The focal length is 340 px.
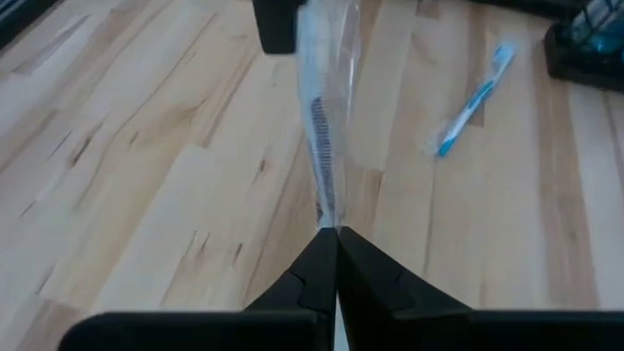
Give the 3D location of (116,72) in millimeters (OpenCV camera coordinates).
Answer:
(-196, -103, 335)

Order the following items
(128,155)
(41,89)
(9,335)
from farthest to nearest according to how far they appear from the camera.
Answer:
(41,89) > (128,155) > (9,335)

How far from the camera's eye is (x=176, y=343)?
0.034 m

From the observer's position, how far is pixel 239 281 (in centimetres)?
24.2

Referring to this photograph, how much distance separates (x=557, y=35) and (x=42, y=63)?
1.838ft

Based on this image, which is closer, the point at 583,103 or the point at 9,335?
the point at 9,335

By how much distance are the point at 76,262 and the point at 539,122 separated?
1.415 ft

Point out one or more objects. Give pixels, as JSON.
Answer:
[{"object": "clear wrapper", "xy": [326, 202]}]

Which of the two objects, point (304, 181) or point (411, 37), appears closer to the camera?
point (304, 181)

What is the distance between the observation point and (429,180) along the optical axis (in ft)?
0.981

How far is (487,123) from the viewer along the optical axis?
33.9 cm

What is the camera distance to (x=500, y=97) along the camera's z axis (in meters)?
0.359

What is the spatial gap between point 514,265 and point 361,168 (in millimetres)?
143

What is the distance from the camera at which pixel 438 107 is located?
1.132ft

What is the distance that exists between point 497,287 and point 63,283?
0.315m

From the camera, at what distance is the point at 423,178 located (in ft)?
0.983

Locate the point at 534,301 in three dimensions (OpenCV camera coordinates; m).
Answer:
(0.166, 0.094, 0.252)

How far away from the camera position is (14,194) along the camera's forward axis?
26.2 centimetres
